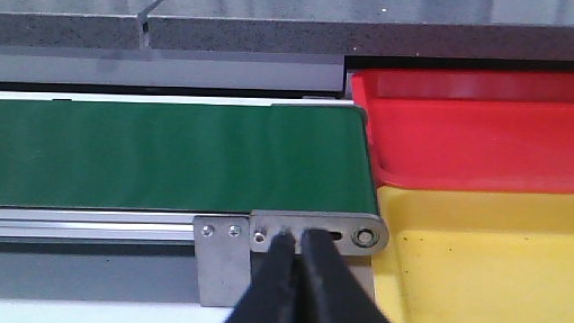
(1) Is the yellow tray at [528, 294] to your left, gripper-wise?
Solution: No
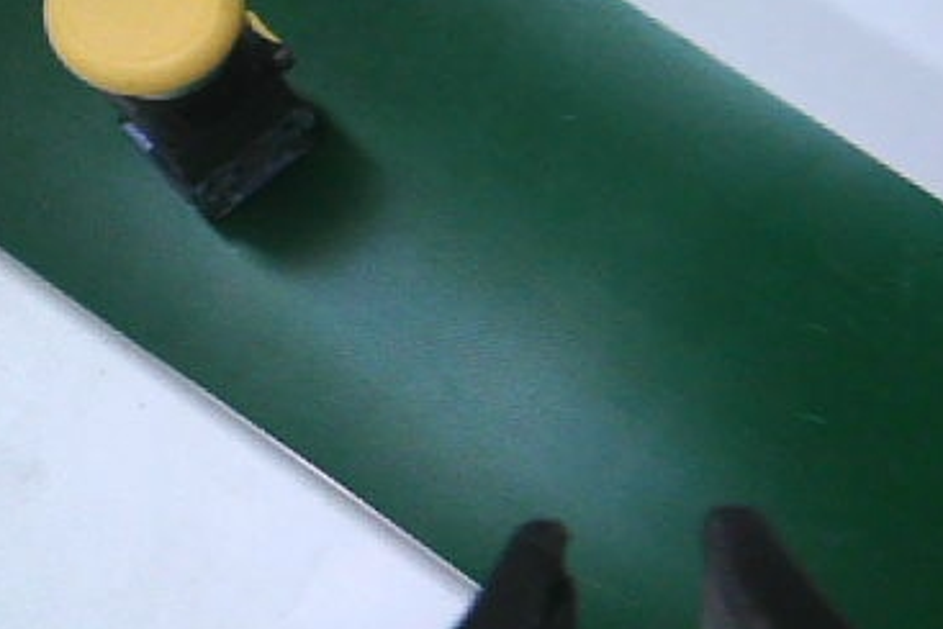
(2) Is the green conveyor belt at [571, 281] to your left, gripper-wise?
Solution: Yes
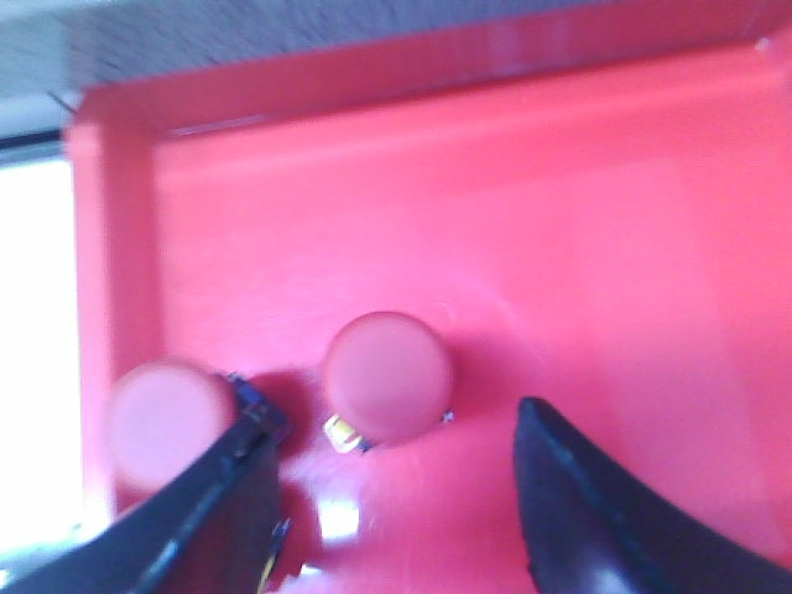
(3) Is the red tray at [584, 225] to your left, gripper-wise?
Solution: No
